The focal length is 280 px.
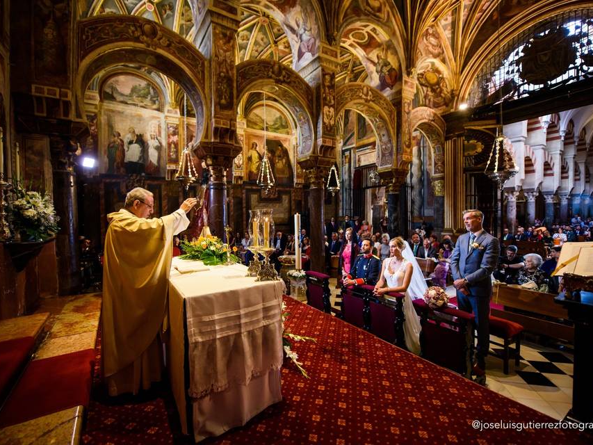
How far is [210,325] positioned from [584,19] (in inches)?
631

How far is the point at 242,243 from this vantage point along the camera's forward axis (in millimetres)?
12074

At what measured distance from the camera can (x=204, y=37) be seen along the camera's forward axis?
7.17m

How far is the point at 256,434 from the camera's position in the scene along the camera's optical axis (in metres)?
2.36

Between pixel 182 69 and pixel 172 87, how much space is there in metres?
7.90

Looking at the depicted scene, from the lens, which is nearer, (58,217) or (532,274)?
(58,217)

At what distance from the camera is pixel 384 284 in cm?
489

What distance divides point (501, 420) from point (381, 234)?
9.22 meters

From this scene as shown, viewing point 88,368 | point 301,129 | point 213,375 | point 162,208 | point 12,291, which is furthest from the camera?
point 162,208

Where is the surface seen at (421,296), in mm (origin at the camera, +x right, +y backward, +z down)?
(2184, -4999, 1293)

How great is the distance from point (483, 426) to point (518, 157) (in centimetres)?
1782

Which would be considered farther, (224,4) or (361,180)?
(361,180)

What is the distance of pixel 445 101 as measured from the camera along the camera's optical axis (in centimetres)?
1275

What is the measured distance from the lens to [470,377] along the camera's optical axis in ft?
11.2

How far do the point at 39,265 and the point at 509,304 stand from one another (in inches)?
357

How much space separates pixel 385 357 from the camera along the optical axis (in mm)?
3732

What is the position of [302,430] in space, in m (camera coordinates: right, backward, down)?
(0.05, -2.40, 1.77)

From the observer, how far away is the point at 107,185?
12.3m

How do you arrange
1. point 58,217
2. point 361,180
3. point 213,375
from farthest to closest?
point 361,180, point 58,217, point 213,375

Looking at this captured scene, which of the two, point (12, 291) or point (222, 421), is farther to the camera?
point (12, 291)

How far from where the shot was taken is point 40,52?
507 cm

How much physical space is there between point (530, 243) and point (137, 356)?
1153cm

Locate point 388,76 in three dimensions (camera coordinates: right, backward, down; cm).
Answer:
(331, -1031, -527)
